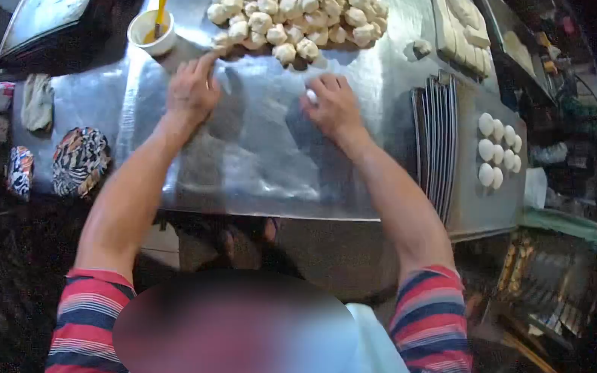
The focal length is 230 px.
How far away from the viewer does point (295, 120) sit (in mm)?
455

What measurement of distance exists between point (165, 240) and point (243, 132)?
113.4cm

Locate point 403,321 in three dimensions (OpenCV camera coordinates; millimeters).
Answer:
(134, 159, 225)

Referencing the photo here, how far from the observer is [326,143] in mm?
465

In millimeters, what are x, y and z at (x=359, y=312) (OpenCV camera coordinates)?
(64, 122, 199)

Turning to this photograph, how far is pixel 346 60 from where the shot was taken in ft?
1.557

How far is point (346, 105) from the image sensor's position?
40.2 centimetres

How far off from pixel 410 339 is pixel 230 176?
0.402m

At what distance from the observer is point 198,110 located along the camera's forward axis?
1.206ft

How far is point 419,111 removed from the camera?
48.9 centimetres

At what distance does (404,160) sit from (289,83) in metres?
0.309

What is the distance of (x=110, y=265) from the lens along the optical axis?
0.204 metres

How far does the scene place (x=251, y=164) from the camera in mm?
440

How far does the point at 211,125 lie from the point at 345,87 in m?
0.274

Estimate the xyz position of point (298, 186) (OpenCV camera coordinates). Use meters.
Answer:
(0.000, -0.001, 0.452)

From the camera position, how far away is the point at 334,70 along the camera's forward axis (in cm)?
46.4
